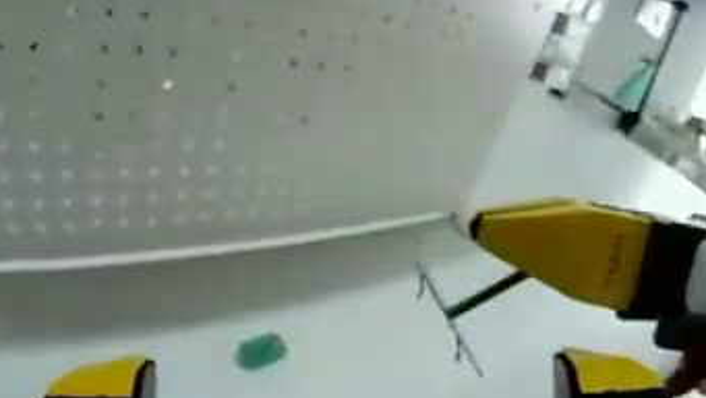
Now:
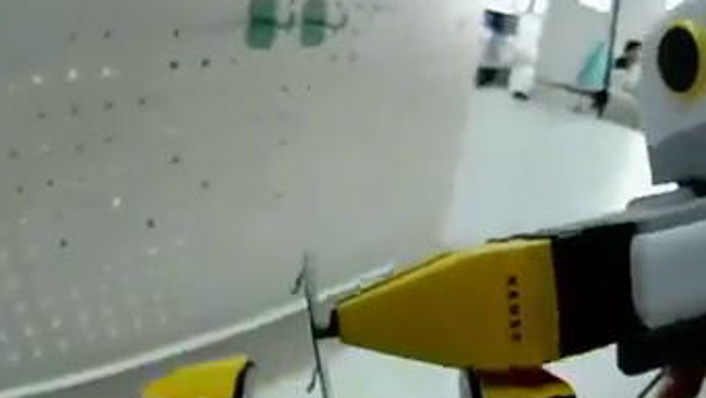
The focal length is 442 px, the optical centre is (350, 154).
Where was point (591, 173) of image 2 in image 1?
[613, 186]
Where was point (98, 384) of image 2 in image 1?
[96, 272]
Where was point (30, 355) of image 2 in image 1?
[31, 229]
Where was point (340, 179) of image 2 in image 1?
[390, 120]
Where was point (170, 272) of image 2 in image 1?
[200, 172]
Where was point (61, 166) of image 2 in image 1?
[118, 35]
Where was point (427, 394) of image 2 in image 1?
[424, 357]
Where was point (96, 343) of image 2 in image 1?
[103, 230]
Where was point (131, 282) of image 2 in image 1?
[157, 174]
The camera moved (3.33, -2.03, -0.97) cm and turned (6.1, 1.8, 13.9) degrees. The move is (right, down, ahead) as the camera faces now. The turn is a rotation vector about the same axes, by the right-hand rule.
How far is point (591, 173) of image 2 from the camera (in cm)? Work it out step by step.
Same point in image 1: (613, 186)
Lens distortion: too large to triangulate
Depth by eye ≈ 103.7 cm
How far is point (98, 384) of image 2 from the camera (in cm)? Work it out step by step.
Same point in image 1: (96, 272)
Lens distortion: too large to triangulate
Depth by eye ≈ 32.6 cm
